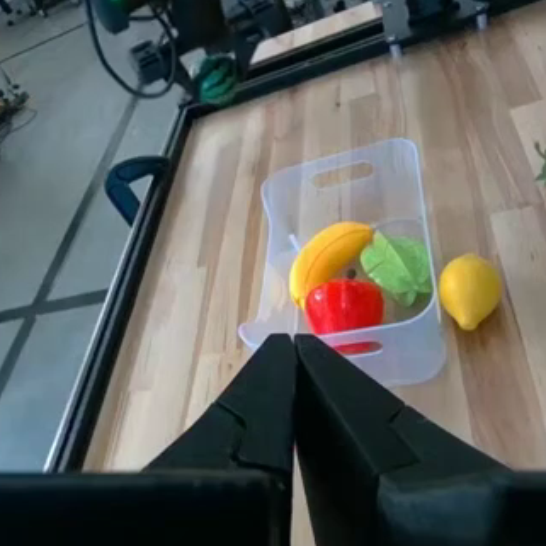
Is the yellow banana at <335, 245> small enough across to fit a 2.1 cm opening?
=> nope
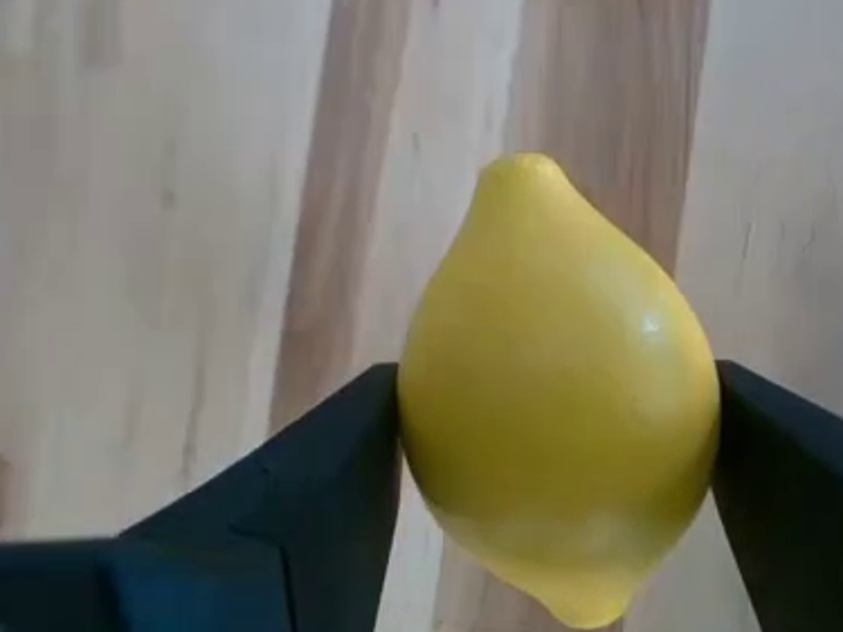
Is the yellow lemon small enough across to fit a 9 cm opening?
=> yep
